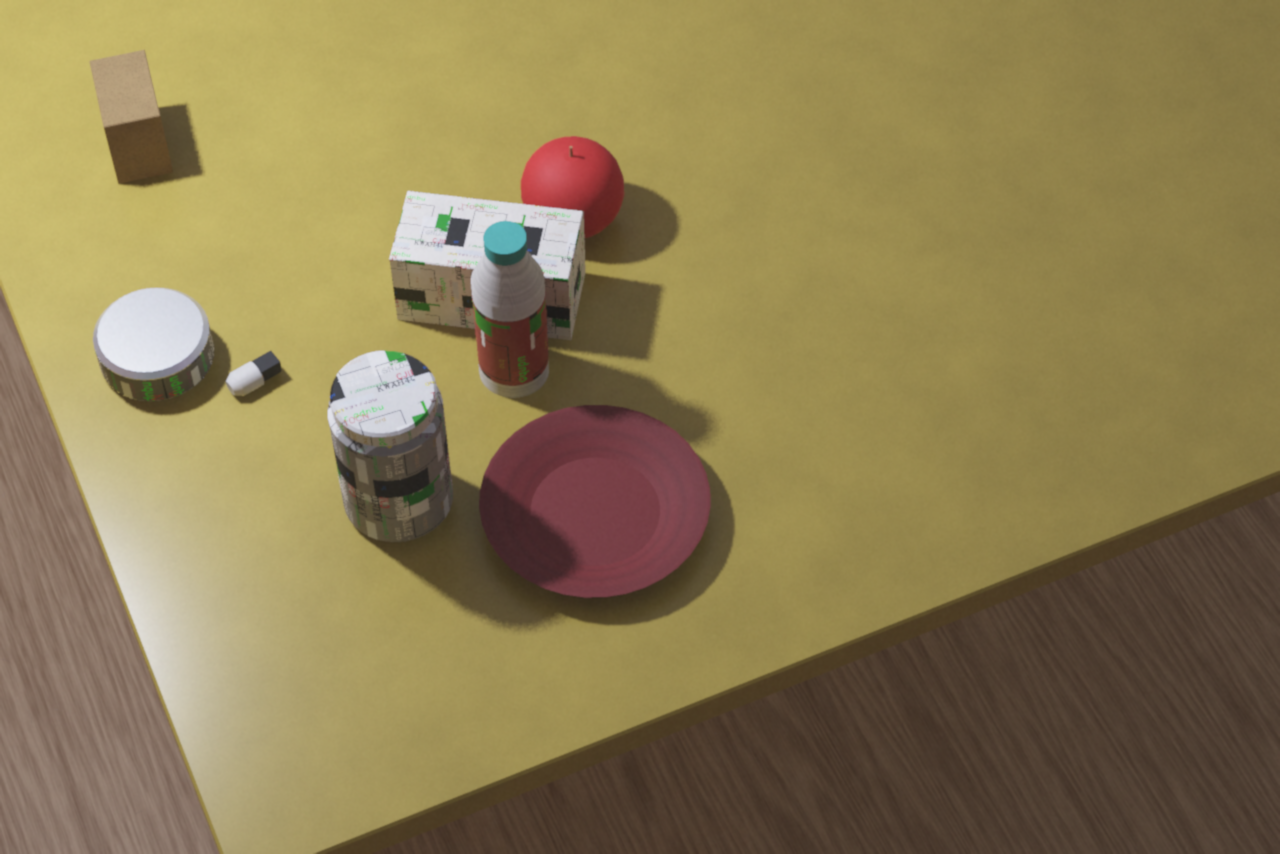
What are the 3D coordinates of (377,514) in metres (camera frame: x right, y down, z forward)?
(-0.183, 0.061, 1.785)

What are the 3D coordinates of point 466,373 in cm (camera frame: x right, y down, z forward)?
(-12.9, -4.0, 190.4)

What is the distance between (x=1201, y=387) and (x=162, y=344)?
0.764m

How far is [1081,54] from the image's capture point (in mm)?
2089

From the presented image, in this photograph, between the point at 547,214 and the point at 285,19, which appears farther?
the point at 285,19

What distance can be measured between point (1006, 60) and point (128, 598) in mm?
830

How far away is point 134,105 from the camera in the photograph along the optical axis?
1.970 m

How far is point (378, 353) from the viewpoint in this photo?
5.741 ft

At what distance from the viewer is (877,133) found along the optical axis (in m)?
2.040

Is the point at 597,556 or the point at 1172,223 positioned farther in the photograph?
the point at 1172,223

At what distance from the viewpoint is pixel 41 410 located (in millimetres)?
2724

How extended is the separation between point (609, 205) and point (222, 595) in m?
0.417

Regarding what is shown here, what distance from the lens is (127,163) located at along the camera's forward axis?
199.6 cm

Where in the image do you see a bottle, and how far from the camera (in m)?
(510, 313), 1.809 m

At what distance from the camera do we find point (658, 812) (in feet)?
8.030

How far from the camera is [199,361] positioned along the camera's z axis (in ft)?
6.171

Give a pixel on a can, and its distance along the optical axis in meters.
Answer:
(153,344), 1.877 meters

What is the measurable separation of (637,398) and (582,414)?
5.1 cm

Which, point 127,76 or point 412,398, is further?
point 127,76
